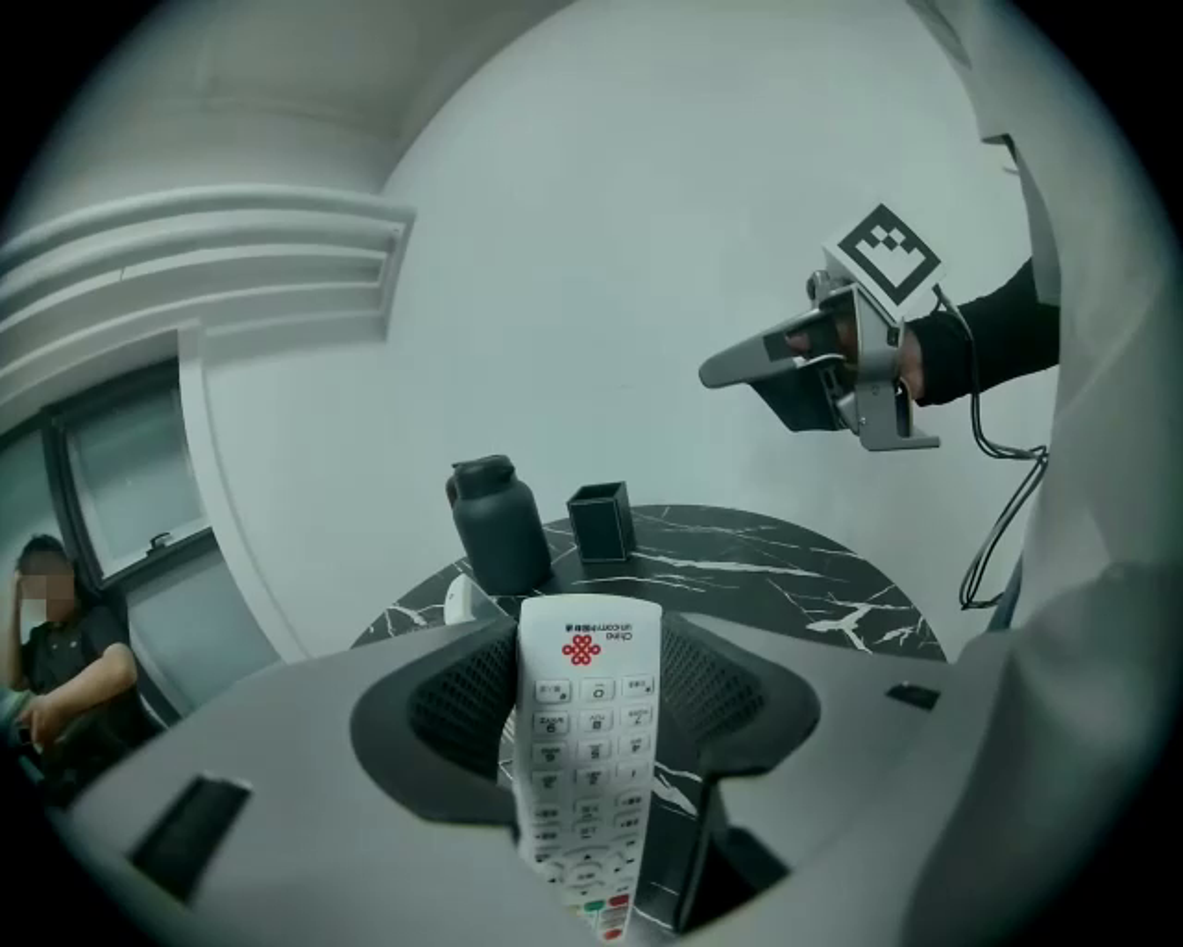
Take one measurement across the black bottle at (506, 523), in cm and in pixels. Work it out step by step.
Physical span ≈ 12.6 cm
Edges: (461, 537), (539, 514)
Apparent span = √((539 − 461)² + (537 − 514)²) = 81 px
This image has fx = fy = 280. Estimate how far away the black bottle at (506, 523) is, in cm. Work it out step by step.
Depth = focal length × physical span / apparent span = 280 × 12.6 / 81 = 43.6 cm
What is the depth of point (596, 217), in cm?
52.8
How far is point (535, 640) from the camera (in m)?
0.097
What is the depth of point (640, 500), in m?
0.715
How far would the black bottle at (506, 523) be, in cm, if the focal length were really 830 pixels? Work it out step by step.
Depth = focal length × physical span / apparent span = 830 × 12.6 / 81 = 129.1 cm
